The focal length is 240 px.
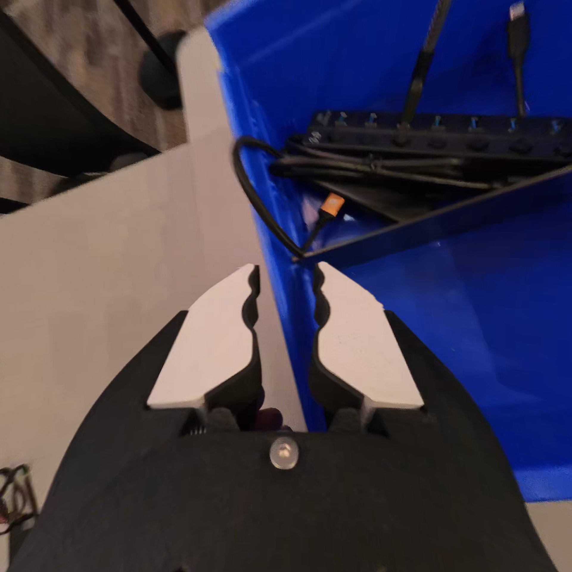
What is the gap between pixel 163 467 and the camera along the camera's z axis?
4.7 cm

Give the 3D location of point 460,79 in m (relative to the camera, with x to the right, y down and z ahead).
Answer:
(0.140, -0.167, 0.193)

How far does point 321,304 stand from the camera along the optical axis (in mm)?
98

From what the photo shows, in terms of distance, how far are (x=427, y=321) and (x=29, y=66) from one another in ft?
2.519

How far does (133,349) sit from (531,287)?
496 millimetres

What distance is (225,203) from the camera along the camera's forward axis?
243 millimetres

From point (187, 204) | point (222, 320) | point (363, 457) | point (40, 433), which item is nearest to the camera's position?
point (363, 457)

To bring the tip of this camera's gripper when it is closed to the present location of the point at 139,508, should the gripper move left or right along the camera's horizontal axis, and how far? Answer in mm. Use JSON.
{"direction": "left", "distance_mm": 26}

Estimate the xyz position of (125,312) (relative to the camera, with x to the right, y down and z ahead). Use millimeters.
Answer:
(-276, 45, 413)

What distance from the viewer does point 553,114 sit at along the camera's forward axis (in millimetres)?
163

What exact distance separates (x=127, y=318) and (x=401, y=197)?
0.444 meters

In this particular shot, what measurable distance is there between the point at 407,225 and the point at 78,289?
55.1 cm

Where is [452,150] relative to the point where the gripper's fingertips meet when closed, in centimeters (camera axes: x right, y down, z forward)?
(10.6, -7.6, 1.0)

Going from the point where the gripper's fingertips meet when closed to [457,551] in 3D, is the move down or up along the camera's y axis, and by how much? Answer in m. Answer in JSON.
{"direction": "down", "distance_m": 0.052}

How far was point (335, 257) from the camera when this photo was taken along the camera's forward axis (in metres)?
0.155

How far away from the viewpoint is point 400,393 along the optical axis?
0.209 feet

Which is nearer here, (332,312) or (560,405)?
(332,312)

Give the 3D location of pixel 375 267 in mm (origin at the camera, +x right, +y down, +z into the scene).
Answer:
(72, -15, 195)

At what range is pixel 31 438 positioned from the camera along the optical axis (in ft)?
1.429

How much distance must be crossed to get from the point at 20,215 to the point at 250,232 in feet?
1.954

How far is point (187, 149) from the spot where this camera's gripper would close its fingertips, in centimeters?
38.7

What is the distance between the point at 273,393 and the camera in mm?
212

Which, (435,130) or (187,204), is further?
(187,204)

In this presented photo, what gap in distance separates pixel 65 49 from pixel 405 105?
2535mm

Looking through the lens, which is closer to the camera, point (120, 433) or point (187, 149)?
point (120, 433)

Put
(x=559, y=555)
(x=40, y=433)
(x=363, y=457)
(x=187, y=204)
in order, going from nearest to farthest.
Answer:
(x=363, y=457) → (x=559, y=555) → (x=187, y=204) → (x=40, y=433)

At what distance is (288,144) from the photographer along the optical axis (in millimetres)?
181
